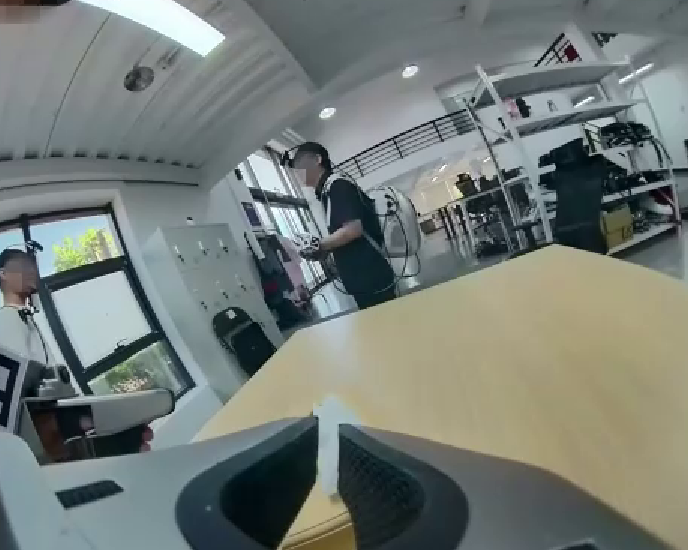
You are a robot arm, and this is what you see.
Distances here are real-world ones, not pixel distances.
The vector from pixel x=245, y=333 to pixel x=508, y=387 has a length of 1.99 m.
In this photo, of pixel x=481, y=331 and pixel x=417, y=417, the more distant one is pixel x=481, y=331.
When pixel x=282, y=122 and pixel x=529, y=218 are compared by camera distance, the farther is pixel x=282, y=122.
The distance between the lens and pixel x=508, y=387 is 0.23 m.
